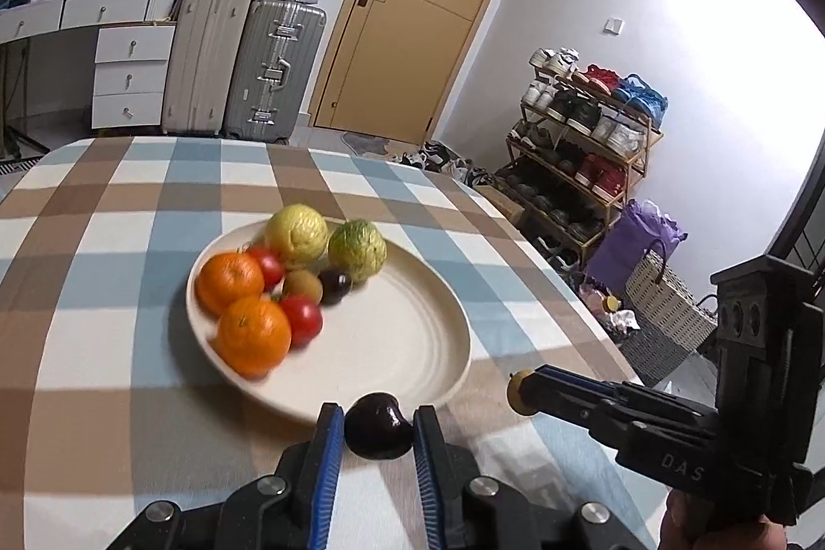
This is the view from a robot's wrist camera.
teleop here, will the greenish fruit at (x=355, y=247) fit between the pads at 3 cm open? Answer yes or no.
No.

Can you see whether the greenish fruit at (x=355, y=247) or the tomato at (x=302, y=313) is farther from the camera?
I think the greenish fruit.

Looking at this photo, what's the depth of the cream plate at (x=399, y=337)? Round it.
The depth is 11 in.

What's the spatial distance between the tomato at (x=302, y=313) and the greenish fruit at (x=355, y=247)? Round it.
About 3 in apart.

